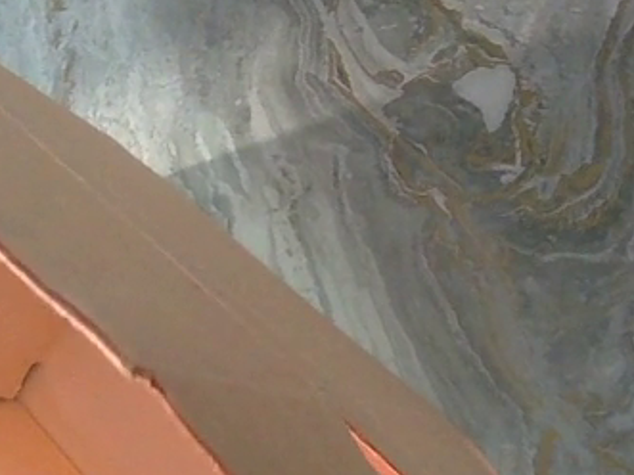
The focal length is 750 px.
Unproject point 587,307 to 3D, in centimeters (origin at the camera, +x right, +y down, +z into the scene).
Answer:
(7.8, 2.0, 21.2)

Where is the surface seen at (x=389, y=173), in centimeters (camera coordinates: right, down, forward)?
(2.4, -2.1, 24.4)

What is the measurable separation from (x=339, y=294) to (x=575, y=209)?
0.077 meters

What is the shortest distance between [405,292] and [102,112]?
5.64 inches

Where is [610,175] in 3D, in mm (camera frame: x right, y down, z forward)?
(86, -18, 218)

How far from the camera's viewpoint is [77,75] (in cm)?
30.5

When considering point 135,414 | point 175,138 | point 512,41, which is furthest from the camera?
point 175,138

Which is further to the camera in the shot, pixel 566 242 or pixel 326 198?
pixel 326 198

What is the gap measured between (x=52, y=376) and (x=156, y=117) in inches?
4.08

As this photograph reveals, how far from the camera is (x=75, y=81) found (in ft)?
1.001

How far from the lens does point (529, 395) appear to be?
213mm

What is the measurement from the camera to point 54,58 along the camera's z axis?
0.313 meters

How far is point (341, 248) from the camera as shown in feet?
0.805

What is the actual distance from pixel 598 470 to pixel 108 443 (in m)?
0.163

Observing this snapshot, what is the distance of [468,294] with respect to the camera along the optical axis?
0.226m

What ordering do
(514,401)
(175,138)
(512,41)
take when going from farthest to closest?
(175,138) > (512,41) > (514,401)

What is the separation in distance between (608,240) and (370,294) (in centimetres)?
7.3

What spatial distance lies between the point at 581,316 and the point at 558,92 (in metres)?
0.069

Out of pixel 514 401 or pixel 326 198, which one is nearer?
pixel 514 401

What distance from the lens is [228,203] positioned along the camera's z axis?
0.872 ft

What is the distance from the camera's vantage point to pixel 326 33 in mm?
265

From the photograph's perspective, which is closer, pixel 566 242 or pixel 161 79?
pixel 566 242

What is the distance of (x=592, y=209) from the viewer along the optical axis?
0.217 metres
